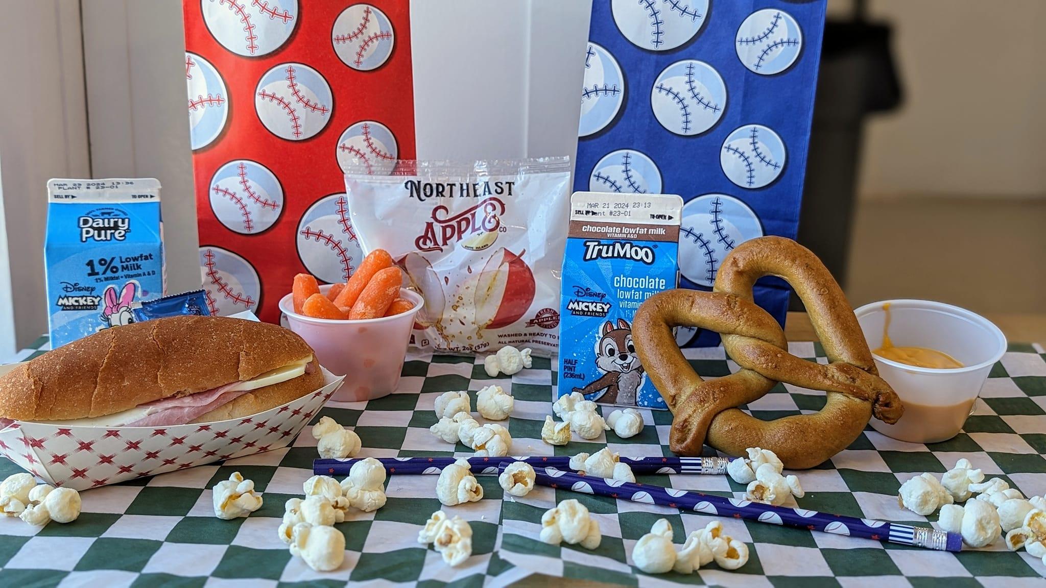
### How far into the scene is the soft pretzel, counting from the camera? Reply in plain English.
About 496 millimeters from the camera.

### How far into the scene is the clear plastic cup of baby carrots at (357, 326), counting from the camera? Reply in plain English.
About 531 millimeters from the camera.

### How far into the scene is the plastic souffle cup at (927, 384), counting from the camera? Reply in plain English.
About 504 millimeters from the camera.

### How far into the scene is the blue pencil with baseball print at (749, 509), counting from the camera? Reply in plain English.
About 450 millimeters from the camera.

